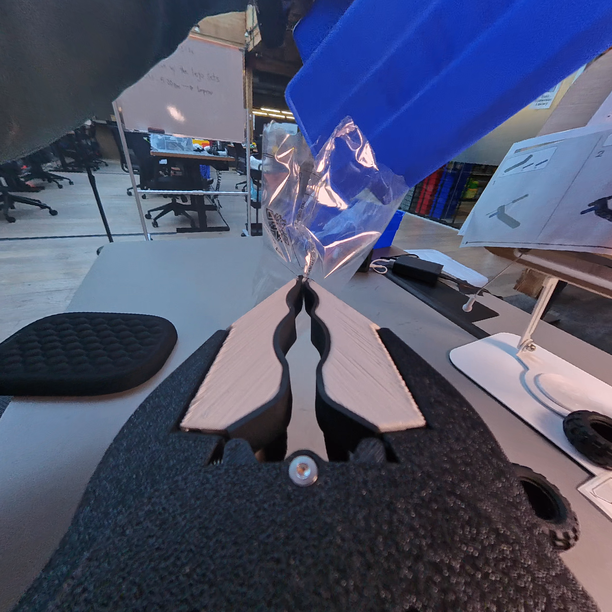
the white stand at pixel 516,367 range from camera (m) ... 0.35
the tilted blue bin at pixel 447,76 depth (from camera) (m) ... 0.12
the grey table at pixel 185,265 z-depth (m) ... 0.55
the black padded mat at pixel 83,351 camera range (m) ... 0.29
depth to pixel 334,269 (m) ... 0.15
